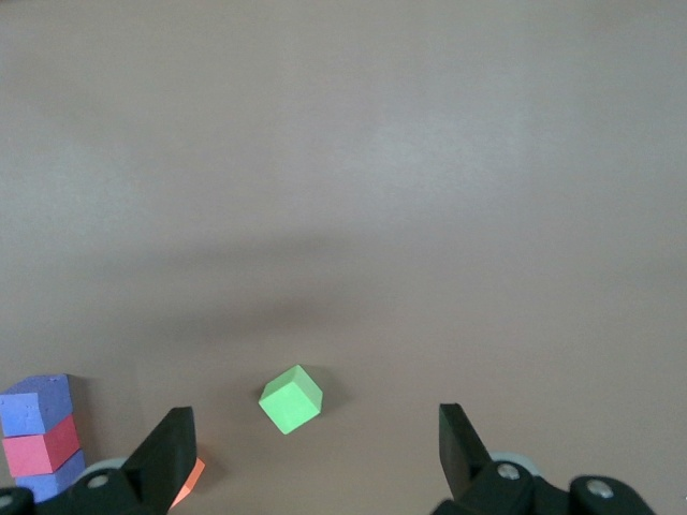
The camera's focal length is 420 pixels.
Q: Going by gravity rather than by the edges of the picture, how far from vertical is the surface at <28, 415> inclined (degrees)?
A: 87°
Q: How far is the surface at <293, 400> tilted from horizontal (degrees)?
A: 1°
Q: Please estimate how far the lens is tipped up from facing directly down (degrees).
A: 9°
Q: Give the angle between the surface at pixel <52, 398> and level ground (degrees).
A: 83°
